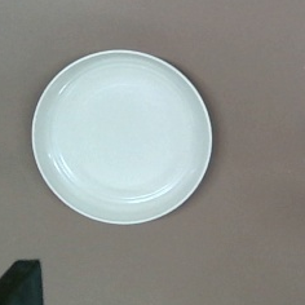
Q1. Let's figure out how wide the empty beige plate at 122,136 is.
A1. 201 mm

